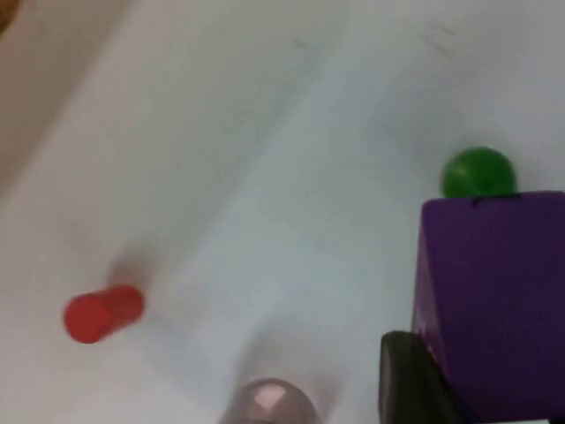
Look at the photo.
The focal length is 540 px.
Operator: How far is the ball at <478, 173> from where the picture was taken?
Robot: Approximately 13.4 inches
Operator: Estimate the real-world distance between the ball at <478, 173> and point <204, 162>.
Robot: Approximately 7.2 inches
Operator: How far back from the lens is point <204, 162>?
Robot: Approximately 14.8 inches
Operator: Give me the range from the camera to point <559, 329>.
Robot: Approximately 4.2 inches
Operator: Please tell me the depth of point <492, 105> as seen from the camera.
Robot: Approximately 14.5 inches
